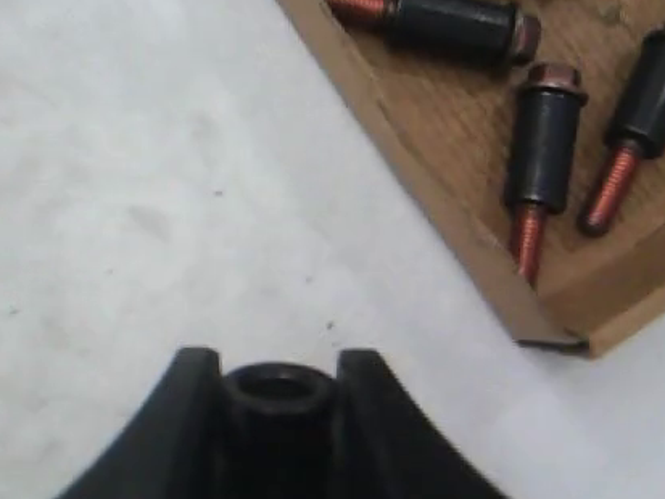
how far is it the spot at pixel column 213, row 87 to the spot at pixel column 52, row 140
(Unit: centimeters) 5.0 cm
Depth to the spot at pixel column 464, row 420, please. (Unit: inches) 9.5 in
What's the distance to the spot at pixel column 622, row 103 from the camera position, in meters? 0.248 m
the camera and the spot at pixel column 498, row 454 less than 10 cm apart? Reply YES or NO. NO
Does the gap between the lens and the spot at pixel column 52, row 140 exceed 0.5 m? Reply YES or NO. NO
